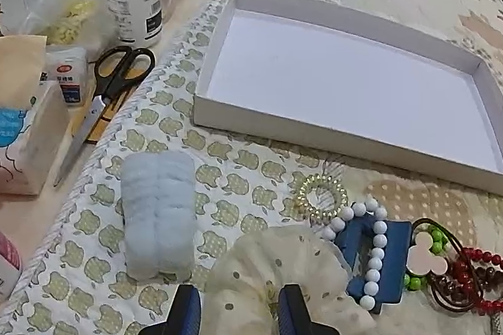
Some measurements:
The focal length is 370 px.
### Is the width of the light blue scrunchie at [158, 216] under 4 in?
yes

### Horizontally, relative to the light blue scrunchie at [158, 216], is the tissue pack left or right in the picture?
left

### As seen in the frame, should the blue clip be carried up or down to reach the light blue scrunchie at [158, 216]?
up

### In the picture, would the blue clip be moved right or left to get to the tissue pack?
left

### To put the blue clip at the tissue pack, which way in the frame must it move? Answer with up or down.
up

### Which direction in the image, down or up, should the cream dotted scrunchie at [259, 279] be moved toward the light blue scrunchie at [158, 216]?
up

